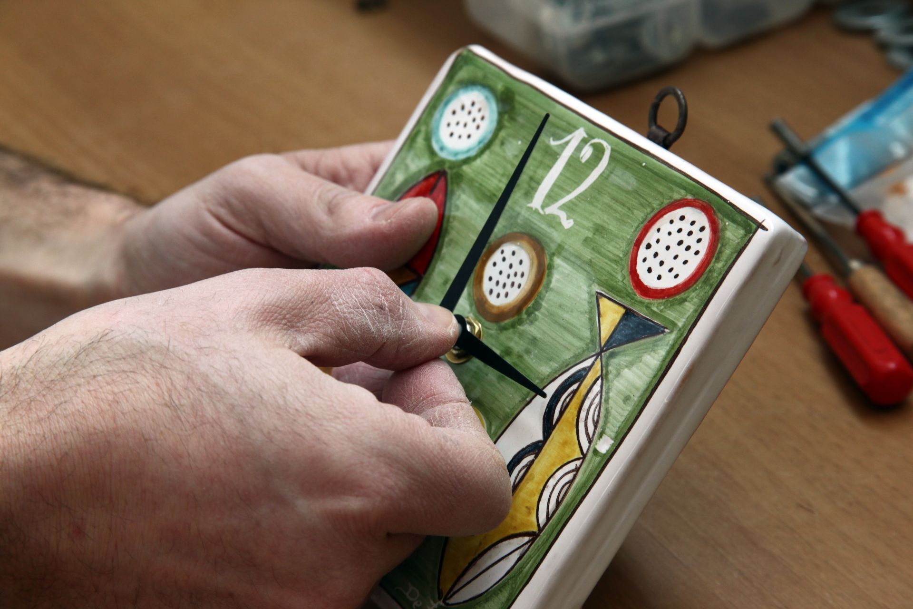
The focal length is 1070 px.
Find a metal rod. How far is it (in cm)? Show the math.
Pixel: (813, 228)
Opposite edges: (766, 175), (851, 270)
Size in the image = √((851 - 766)² + (270 - 175)²) = 127 px
Actual size ≈ 4.8 cm
Distance from the camera = focal length · actual size / size in the image = 1070 · 4.8 / 127 = 40.4 cm
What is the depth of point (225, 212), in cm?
38.3
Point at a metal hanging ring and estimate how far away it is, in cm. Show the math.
Pixel: (661, 132)
Opposite edges: (660, 145), (674, 87)
Size in the image = √((674 - 660)² + (145 - 87)²) = 60 px
Actual size ≈ 1.8 cm
Distance from the camera = focal length · actual size / size in the image = 1070 · 1.8 / 60 = 32.1 cm
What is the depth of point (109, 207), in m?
0.448
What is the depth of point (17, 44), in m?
0.538
